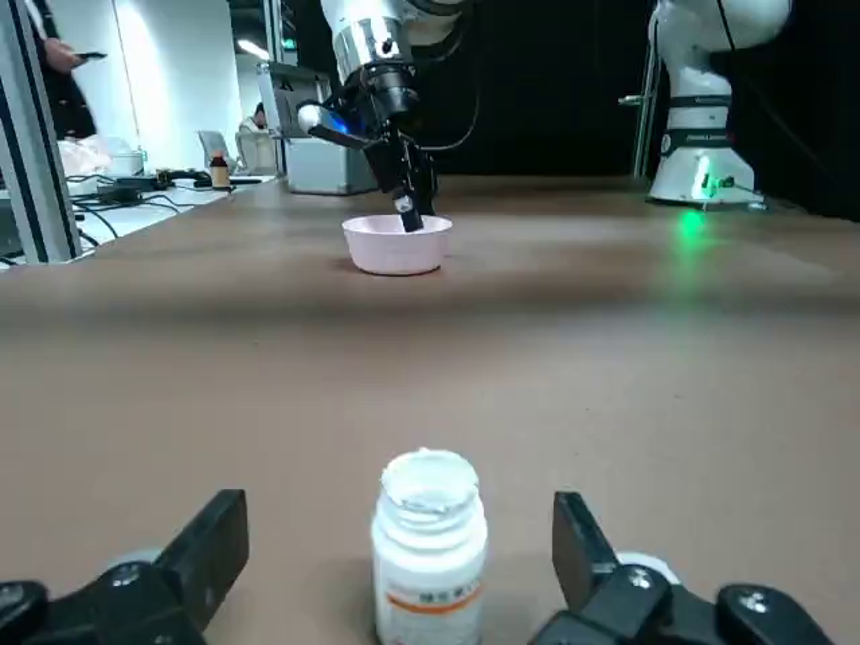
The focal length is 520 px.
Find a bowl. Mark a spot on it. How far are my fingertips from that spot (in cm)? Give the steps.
Where the fingertips would meet: at (404, 499), depth ~ 15.6 cm
Bowl: at (398, 243), depth ~ 52.4 cm
Forward = object depth - fingertip depth = 52.4 - 15.6 = 36.8 cm
Right of the fingertips ~ -2.6 cm
Down from the fingertips ~ -13.7 cm
Distance = sqrt(forward**2 + right**2 + down**2) = sqrt(36.8**2 + (-2.6)**2 + (-13.7)**2) = 39.4 cm
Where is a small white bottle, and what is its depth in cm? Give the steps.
Position in the image: (426, 546)
Edges: (372, 546), (487, 546)
Span in the image = 487 - 372 = 115 px
Physical span ~ 3.2 cm
Depth = focal length * physical span / span in the image = 520 * 3.2 / 115 = 14.5 cm
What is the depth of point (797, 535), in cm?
19.9
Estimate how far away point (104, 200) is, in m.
1.082
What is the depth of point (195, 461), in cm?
24.1
